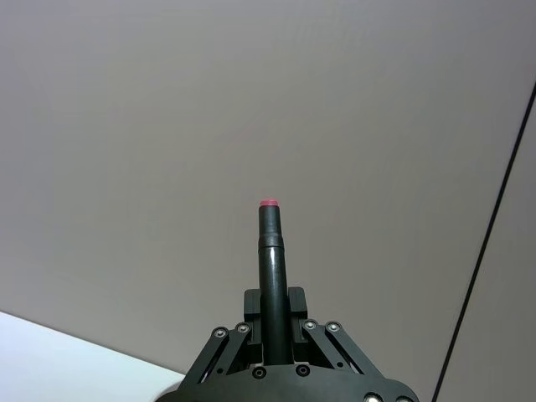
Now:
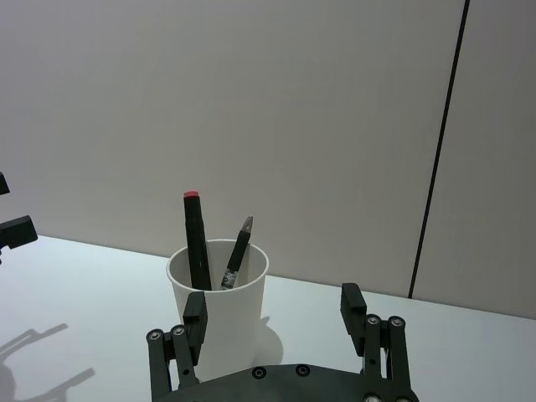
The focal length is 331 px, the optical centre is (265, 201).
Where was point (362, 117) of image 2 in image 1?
[396, 233]
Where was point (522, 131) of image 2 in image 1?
out of view
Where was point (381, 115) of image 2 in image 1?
[418, 235]
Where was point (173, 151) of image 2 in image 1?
[165, 226]
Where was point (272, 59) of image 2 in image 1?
[306, 150]
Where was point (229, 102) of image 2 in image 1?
[245, 185]
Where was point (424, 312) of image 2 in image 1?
out of view
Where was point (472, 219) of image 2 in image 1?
[507, 371]
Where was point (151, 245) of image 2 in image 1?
[105, 333]
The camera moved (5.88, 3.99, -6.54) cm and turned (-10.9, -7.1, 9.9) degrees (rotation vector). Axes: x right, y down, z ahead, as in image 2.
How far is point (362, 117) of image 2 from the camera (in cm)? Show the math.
Match in image 1: (396, 233)
Lens distortion: small
Without the rotation = (396, 233) rotated by (10.9, 7.1, -9.9) degrees = (445, 142)
Parallax in x = 445 − 362 = 83 px
Pixels from centre = 445 − 265 = 180 px
Depth = (focal length × move right − pixels from centre × move ahead) ÷ parallax = (331 × 5.88 − 180 × (-6.54)) ÷ 83 = (1946.28 − (-1177.2)) ÷ 83 = 3123.48 ÷ 83 = 37.6 cm
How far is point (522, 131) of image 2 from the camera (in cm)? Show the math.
Match in image 1: out of view, so can't triangulate
Depth by eye ≈ 33.2 cm
